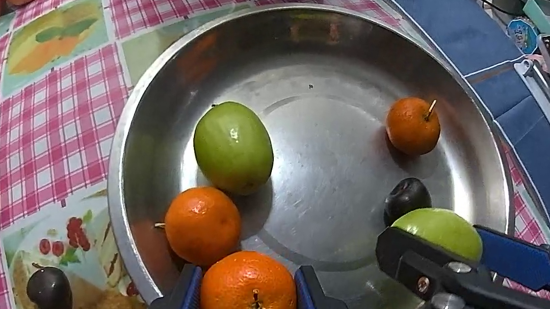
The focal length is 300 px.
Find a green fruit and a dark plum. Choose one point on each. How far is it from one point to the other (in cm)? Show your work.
Green fruit: pixel (233, 148), depth: about 13.4 cm
Dark plum: pixel (406, 198), depth: about 14.0 cm
Difference in the image plane: about 9.1 cm
Depth difference = 14.0 - 13.4 = 0.6 cm
Straight-line distance = sqrt(difference in the image plane^2 + depth difference^2) = sqrt(9.1^2 + 0.6^2) = 9.1 cm
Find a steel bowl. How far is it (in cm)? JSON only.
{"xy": [485, 122], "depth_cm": 14.5}
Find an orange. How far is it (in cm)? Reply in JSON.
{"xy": [248, 299], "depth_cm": 9.9}
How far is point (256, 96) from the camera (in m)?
0.18
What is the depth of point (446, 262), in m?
0.07
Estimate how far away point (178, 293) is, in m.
0.10
